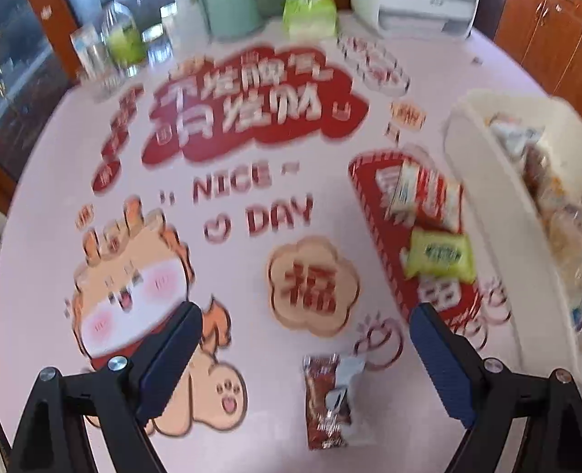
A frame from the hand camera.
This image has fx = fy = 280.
Input: ok so the spot at (174, 132) and the spot at (137, 294), which one is further away from the camera in this shot
Output: The spot at (174, 132).
Input: The spot at (429, 10) — depth, in millimetres?
Output: 351 millimetres.
Input: closest to cam between the spot at (188, 449) and the spot at (95, 154)?
Output: The spot at (188, 449).
Input: how far the spot at (137, 294) from the spot at (174, 132)
In millimetres, please.
Output: 229 millimetres.
